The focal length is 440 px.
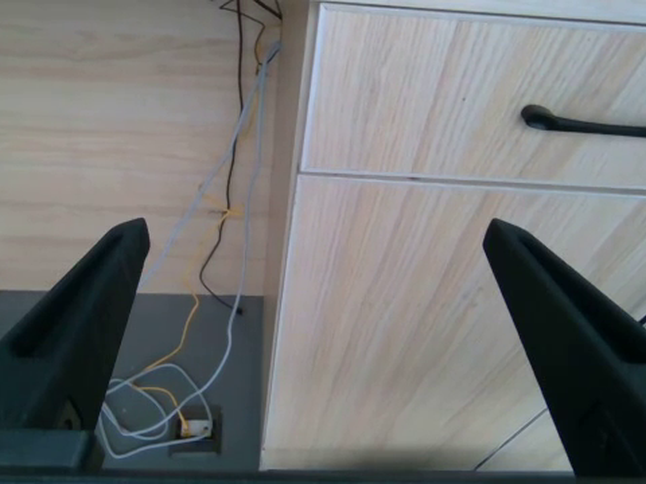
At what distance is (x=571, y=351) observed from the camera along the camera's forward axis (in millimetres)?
98

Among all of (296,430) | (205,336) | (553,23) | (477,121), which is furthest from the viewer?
(205,336)

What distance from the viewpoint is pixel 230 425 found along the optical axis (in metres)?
0.981

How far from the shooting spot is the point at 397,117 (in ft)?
1.098

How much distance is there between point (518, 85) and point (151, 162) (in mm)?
734

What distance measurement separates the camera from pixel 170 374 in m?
1.032

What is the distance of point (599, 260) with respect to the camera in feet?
1.555

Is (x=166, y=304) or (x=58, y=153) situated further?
(x=166, y=304)

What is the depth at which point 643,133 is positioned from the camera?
1.165 ft

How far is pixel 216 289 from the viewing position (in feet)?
3.832

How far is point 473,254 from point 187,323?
847 mm

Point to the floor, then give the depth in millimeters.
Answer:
[167, 402], 991 millimeters

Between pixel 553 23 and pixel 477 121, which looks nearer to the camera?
pixel 553 23

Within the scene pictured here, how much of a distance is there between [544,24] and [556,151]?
109 millimetres

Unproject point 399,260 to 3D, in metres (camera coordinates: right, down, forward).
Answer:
(0.071, 0.020, 0.448)

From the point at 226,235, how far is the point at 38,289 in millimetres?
562

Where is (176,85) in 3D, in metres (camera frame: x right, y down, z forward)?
(-0.257, -0.270, 0.778)

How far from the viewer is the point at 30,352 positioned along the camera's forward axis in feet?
0.259
